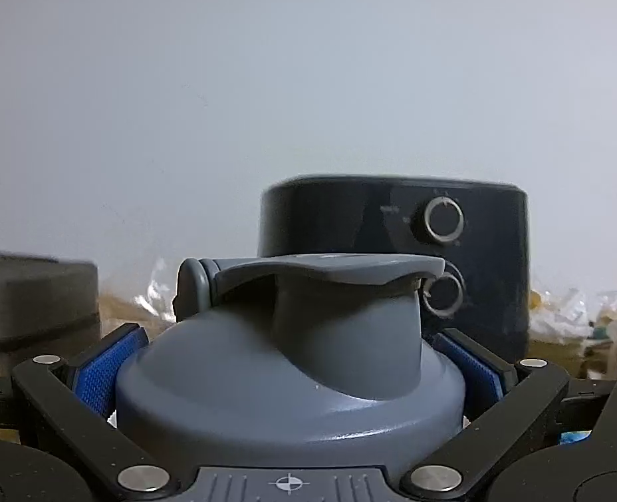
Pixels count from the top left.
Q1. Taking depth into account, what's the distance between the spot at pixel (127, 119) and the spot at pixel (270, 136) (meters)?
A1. approx 0.246 m

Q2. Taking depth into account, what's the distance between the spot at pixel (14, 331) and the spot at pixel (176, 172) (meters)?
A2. approx 0.525 m

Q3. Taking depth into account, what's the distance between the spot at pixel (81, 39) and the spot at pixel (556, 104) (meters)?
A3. approx 0.939 m

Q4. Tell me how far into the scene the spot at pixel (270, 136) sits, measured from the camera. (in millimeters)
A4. About 813 mm.

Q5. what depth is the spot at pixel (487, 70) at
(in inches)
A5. I'd estimate 34.6 in.

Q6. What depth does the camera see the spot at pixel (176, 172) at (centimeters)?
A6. Roughly 78.8 cm from the viewpoint.

